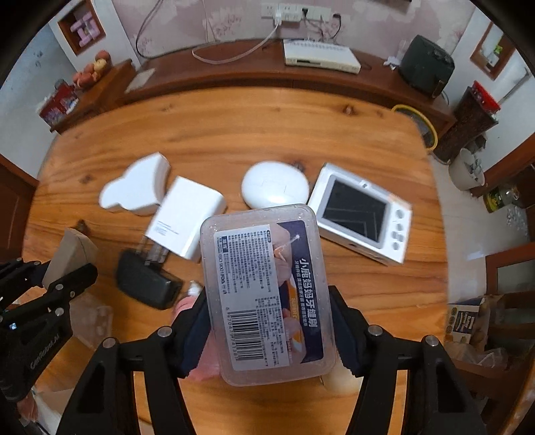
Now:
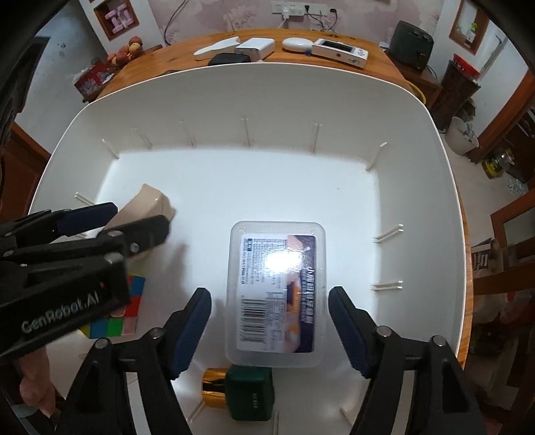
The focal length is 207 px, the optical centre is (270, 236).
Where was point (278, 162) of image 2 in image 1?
out of view
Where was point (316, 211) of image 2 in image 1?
out of view
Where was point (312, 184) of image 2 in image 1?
out of view
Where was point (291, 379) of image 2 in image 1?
out of view
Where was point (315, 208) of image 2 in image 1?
out of view
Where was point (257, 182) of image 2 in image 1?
out of view
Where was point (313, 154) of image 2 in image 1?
out of view
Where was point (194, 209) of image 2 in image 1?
out of view
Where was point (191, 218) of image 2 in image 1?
out of view
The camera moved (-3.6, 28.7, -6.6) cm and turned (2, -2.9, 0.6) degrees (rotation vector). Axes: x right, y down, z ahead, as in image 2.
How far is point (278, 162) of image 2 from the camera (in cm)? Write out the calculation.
In image 1: out of view, so can't triangulate
Depth ≈ 16.9 cm
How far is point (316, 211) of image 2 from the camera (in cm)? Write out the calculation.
In image 1: out of view, so can't triangulate
Depth ≈ 15.6 cm
